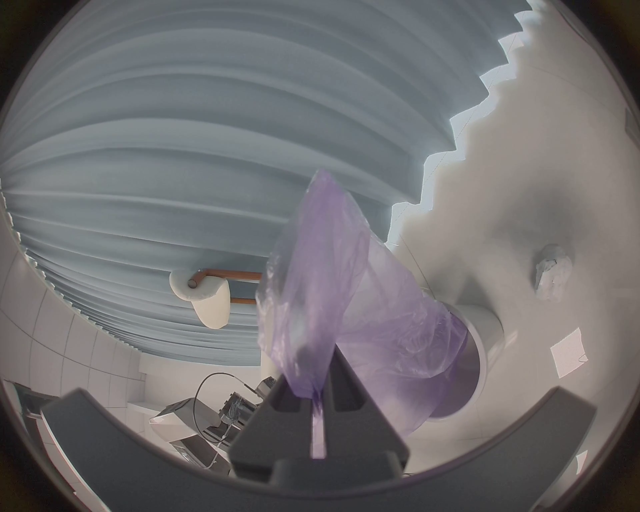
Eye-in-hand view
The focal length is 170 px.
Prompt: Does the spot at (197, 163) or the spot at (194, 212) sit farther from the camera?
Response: the spot at (194, 212)

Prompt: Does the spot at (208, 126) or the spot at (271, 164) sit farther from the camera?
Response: the spot at (271, 164)

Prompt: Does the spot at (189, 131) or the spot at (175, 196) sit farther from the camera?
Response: the spot at (175, 196)

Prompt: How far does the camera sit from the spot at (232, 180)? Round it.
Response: 41 centimetres

